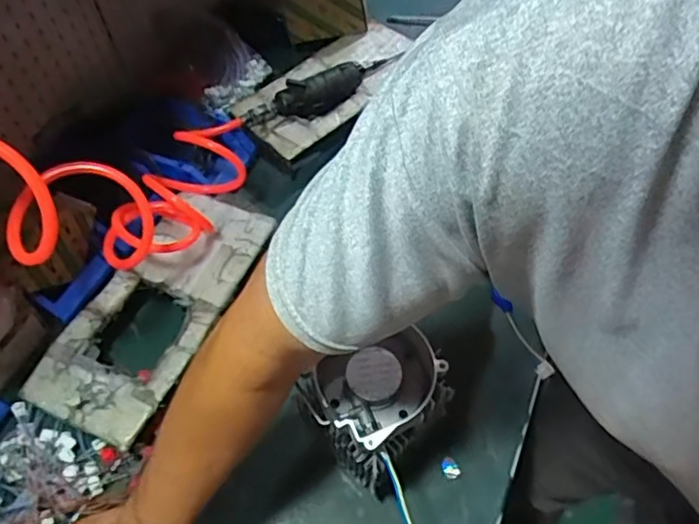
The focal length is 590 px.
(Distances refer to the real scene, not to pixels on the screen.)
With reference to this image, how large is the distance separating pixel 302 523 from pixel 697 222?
559 mm

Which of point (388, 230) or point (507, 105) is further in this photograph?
point (388, 230)

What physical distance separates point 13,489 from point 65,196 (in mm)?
356

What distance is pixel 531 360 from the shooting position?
0.725 metres

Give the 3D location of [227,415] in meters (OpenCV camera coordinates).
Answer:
(-0.087, 0.110, 0.421)

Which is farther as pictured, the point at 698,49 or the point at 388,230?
the point at 388,230

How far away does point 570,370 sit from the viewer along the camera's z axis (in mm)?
342

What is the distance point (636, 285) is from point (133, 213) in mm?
617

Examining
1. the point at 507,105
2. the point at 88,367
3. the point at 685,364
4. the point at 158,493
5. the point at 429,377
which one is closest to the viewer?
the point at 507,105

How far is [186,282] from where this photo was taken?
747mm

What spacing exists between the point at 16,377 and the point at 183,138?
0.359 metres

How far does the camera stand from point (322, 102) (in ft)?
3.002

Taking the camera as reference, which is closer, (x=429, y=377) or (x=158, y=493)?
(x=158, y=493)

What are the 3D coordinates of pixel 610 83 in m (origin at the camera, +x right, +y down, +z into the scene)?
(0.085, -0.058, 0.188)

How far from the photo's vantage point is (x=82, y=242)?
767 mm

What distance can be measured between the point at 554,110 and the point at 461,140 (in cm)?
3.6

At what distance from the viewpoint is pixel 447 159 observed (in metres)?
0.229

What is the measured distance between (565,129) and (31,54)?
2.740 feet

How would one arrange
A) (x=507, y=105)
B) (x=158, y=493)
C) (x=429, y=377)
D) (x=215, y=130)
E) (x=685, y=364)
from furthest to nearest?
(x=215, y=130) > (x=429, y=377) > (x=158, y=493) > (x=685, y=364) > (x=507, y=105)

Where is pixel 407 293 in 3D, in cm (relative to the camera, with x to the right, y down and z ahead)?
(3.1, 1.6, 30.9)

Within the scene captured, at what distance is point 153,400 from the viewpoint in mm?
667

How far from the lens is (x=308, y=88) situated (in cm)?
90.1

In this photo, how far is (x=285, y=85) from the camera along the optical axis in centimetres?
90.0
